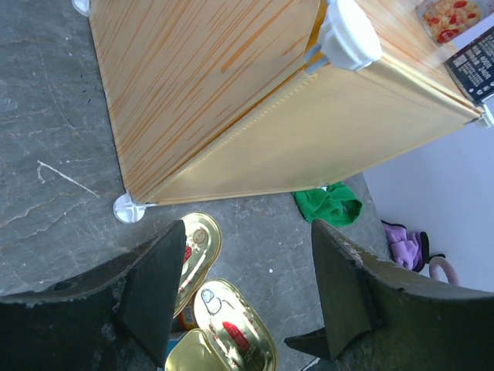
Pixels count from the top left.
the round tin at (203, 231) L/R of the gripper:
left
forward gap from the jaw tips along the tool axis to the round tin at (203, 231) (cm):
11.3
